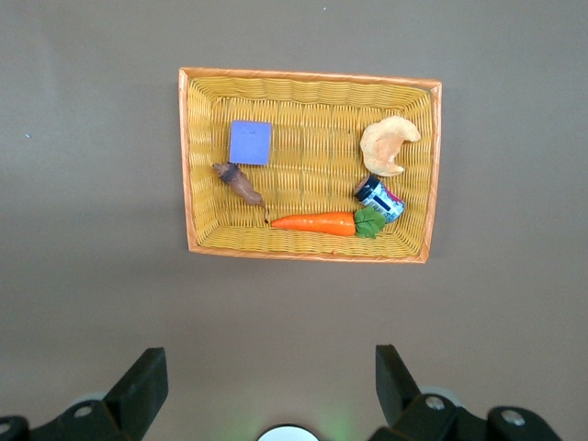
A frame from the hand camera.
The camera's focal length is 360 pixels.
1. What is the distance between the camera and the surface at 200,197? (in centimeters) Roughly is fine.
That's 58 centimeters.
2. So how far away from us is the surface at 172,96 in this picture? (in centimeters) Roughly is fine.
The depth is 59 centimeters.
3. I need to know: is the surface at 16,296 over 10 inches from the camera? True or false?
True.
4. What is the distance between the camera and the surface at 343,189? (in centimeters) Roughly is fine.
Around 62 centimeters.
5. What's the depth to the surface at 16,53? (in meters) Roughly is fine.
0.58 meters from the camera.
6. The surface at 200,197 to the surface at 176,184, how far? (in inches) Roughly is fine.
It comes to 3 inches.
